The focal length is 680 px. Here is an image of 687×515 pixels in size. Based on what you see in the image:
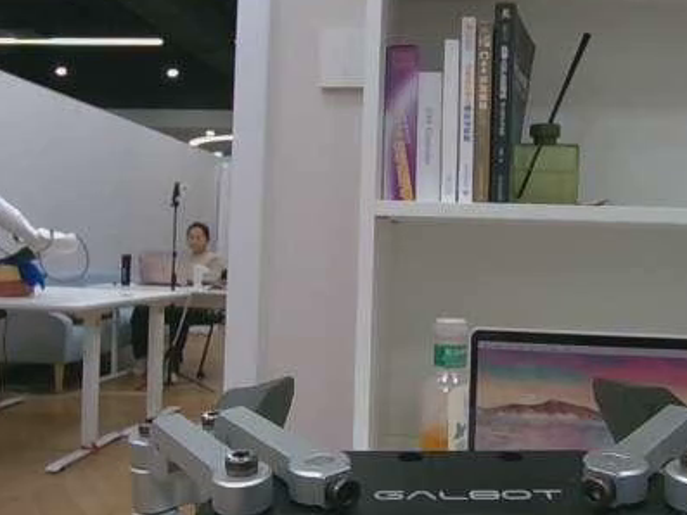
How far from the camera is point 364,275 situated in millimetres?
809

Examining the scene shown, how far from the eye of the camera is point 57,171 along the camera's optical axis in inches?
208.93

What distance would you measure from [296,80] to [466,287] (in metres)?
0.421

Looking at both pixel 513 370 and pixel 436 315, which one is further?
pixel 436 315

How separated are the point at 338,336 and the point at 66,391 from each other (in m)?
3.971

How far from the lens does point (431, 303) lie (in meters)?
1.033

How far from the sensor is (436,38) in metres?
1.019

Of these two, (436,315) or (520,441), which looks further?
(436,315)

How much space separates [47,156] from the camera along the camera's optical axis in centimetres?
521.6

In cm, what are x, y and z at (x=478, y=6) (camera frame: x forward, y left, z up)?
(100.8, -20.5, 38.5)

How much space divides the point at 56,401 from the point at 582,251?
401.3 cm

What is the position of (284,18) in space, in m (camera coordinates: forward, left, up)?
(1.079, 0.093, 0.381)

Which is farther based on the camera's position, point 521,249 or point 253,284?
point 253,284

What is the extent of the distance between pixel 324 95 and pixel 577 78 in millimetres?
390

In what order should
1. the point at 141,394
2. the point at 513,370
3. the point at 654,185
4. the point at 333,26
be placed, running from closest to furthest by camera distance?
1. the point at 513,370
2. the point at 654,185
3. the point at 333,26
4. the point at 141,394

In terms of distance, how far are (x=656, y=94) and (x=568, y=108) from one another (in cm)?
13.3

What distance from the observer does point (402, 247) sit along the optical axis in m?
1.037

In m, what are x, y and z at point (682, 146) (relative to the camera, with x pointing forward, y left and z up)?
(0.965, -0.507, 0.167)

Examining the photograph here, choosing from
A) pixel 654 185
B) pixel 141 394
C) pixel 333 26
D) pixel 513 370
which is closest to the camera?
pixel 513 370

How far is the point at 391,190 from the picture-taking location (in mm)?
864

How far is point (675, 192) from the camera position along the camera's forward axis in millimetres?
969

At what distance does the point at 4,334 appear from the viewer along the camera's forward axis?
4500mm

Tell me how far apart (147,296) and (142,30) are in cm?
413.2
